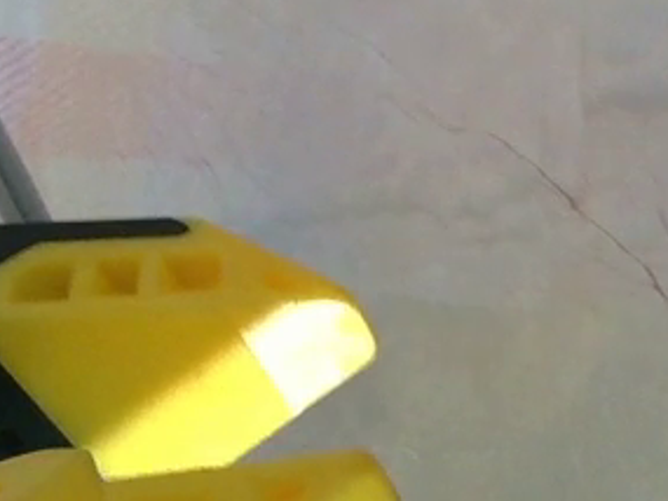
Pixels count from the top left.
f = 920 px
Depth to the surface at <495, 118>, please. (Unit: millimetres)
Estimated at 183 millimetres.
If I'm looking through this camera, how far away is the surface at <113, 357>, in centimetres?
Close to 15.5 centimetres.
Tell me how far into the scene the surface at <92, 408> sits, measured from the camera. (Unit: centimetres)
Somewhere near 16.1 centimetres.
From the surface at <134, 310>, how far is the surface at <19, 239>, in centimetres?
Around 3.0 centimetres.
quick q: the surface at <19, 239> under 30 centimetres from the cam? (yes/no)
Yes.
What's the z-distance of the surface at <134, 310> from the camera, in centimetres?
15.0 centimetres.
